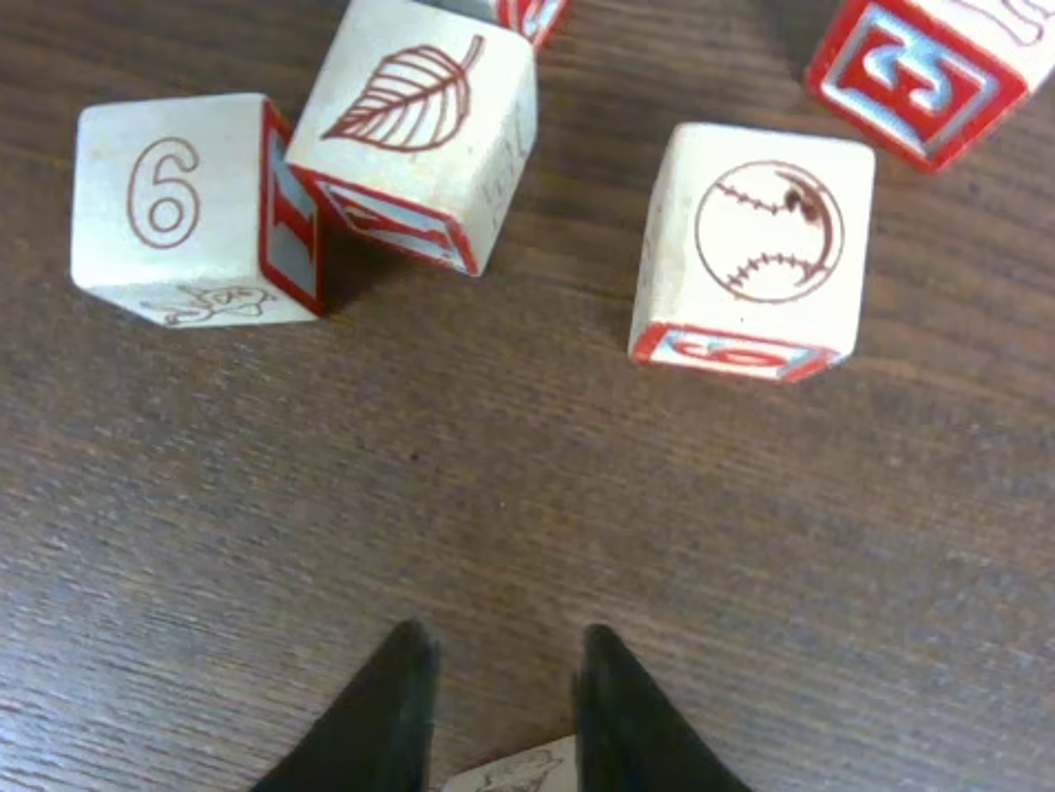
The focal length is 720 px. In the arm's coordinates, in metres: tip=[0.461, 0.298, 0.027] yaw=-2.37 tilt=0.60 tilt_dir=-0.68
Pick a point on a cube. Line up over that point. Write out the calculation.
Cube: at (193, 251)
Going straight down, the gripper lands at: (515, 622)
Gap right in the image ≈ -0.049 m
Gap up in the image ≈ 0.059 m
Image right, in the arm's axes = (cos(yaw), sin(yaw)) = (cos(-2.37), sin(-2.37)) = (-0.717, -0.697)
Image up, in the arm's axes = (-sin(yaw), cos(yaw)) = (0.697, -0.717)
Move = gap right · image right + gap up · image up = -0.049 · (-0.717, -0.697) + 0.059 · (0.697, -0.717) = (0.076, -0.008) m
New position = tip + move = (0.461, 0.298) + (0.076, -0.008) = (0.537, 0.290) m
Length of the move = √(0.076² + (-0.008)²) = 0.076 m
Lined up to begin with (within 0.02 m)? 0.076 ≥ 0.02, so no
